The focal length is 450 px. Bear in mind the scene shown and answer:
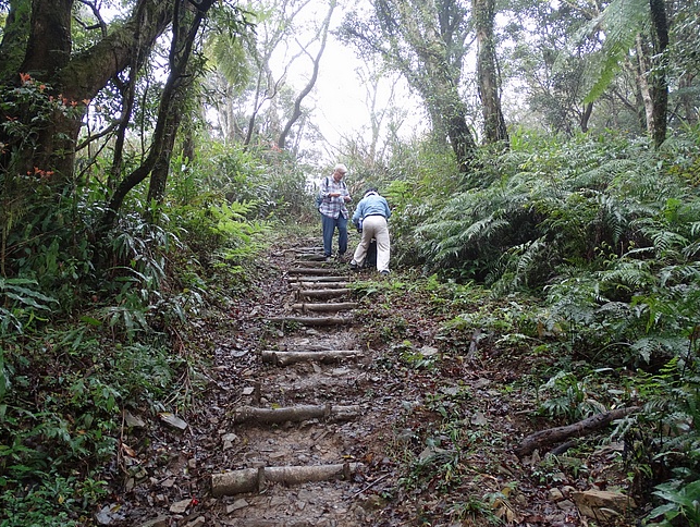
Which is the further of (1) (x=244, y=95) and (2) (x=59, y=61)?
(1) (x=244, y=95)

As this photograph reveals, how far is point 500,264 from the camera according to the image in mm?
6404

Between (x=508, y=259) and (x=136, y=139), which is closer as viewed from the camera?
(x=508, y=259)

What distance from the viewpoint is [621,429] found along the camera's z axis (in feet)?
8.85

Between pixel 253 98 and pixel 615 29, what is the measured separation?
18228 millimetres

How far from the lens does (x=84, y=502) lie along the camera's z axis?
8.95ft

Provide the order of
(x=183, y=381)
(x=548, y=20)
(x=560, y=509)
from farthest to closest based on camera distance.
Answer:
(x=548, y=20) > (x=183, y=381) > (x=560, y=509)

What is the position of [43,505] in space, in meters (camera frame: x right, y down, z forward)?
(-1.72, 1.35, 2.57)

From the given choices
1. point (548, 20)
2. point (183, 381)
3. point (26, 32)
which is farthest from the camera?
point (548, 20)

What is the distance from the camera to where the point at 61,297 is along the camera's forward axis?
13.1 ft

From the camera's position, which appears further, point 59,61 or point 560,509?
point 59,61

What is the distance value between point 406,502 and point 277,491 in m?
0.89

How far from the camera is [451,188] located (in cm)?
879

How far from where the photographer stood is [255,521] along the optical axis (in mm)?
2852

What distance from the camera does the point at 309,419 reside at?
3.99 metres

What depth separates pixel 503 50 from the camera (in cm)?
1498

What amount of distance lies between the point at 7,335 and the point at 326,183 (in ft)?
20.9

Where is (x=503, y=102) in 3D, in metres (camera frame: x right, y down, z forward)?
(5.77, -6.07, 17.02)

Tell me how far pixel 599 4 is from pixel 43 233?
16620mm

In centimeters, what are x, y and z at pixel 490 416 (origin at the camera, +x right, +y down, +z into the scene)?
(102, 111, 342)

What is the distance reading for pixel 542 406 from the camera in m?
3.31

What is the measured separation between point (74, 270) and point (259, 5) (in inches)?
537

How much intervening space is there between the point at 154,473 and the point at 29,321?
56.6 inches
